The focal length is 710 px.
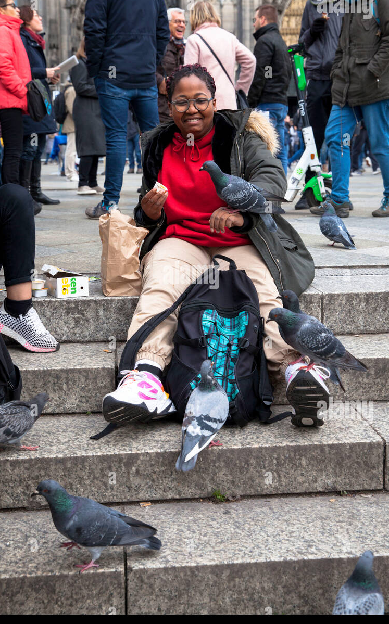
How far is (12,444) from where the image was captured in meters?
2.83

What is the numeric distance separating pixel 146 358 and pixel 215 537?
845mm

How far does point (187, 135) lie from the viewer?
3.54m

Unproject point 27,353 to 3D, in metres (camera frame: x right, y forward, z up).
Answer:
(-0.80, 3.40, -0.20)

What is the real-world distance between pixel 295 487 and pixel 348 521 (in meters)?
0.28

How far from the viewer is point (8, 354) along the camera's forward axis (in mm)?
2892

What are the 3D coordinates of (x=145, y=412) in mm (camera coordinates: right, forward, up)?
(-196, 2846, -405)

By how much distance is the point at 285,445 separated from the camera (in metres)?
2.85

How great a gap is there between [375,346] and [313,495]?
0.93 metres

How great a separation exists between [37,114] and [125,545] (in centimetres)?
466

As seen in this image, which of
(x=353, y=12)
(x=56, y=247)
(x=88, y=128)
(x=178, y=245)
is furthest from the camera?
(x=88, y=128)

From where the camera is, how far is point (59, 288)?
3.58 meters

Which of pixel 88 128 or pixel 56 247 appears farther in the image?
pixel 88 128

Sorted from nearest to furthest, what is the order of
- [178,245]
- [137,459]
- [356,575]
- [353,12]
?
[356,575] < [137,459] < [178,245] < [353,12]

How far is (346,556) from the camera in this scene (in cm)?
246

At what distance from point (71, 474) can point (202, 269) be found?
1219 mm

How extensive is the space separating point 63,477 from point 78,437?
21 centimetres

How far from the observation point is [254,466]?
2858mm

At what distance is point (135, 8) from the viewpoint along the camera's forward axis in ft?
19.3

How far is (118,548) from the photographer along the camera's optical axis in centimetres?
253

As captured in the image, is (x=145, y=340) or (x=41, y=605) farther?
(x=145, y=340)

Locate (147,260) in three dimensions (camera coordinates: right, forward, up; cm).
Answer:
(-24, 361, 26)
